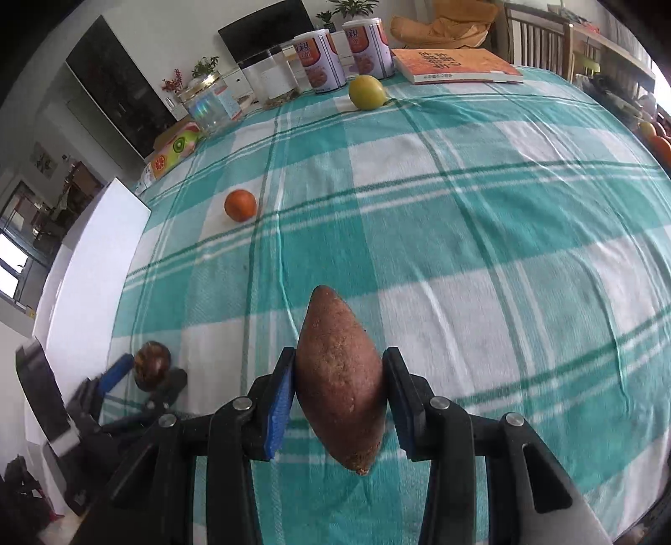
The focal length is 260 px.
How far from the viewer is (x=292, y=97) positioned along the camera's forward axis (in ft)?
1.223

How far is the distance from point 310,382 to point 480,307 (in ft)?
0.365

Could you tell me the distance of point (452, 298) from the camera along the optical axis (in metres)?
0.150

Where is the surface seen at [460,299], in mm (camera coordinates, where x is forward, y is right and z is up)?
(148, 75, -7)

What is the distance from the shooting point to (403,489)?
107 mm

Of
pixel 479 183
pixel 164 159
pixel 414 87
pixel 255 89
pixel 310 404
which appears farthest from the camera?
pixel 164 159

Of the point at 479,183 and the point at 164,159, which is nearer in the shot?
the point at 479,183

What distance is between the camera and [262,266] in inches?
7.99

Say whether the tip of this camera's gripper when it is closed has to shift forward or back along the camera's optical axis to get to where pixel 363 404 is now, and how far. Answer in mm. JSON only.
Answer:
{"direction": "back", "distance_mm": 39}

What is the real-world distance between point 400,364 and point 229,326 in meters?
0.143

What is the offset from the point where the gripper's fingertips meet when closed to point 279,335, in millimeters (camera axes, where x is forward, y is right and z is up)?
(42, -42, 4)

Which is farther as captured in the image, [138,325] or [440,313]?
[138,325]

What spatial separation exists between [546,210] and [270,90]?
0.460 m

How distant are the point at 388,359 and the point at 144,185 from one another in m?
0.593

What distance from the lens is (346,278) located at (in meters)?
0.178

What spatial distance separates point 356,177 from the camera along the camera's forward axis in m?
0.220

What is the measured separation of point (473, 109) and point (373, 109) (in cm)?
13.1

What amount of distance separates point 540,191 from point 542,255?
0.070 meters

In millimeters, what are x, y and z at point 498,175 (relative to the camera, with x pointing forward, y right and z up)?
(179, 139, 99)

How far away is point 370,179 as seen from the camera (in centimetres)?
21.4

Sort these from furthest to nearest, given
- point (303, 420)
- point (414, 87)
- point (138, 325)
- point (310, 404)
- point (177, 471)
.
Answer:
point (414, 87), point (138, 325), point (303, 420), point (310, 404), point (177, 471)

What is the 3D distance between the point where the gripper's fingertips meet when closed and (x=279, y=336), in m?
0.060

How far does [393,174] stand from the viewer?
8.28 inches

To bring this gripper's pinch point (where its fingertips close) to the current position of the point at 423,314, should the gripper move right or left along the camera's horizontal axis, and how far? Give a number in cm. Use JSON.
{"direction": "right", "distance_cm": 5.0}

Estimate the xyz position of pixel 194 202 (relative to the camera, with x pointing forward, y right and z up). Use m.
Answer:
(0.299, -0.198, 0.118)

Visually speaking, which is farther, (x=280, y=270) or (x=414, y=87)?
(x=414, y=87)

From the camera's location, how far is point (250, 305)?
0.191 m
